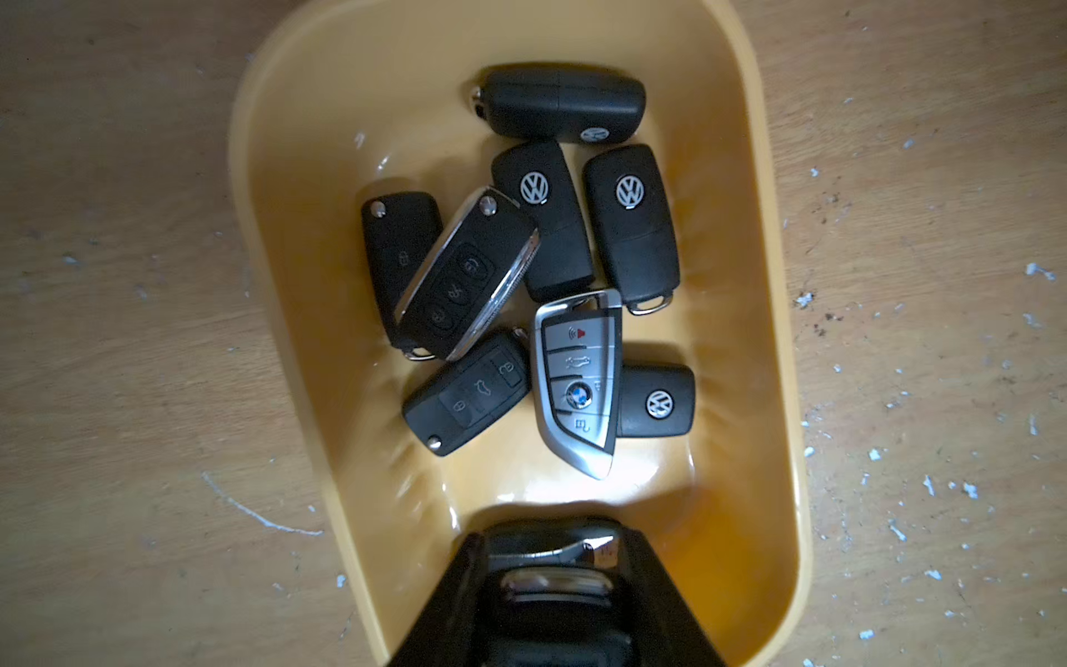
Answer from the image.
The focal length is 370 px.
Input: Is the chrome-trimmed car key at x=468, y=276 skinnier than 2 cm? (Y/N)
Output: N.
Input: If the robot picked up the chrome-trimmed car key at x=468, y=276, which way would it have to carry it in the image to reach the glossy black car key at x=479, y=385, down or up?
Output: down
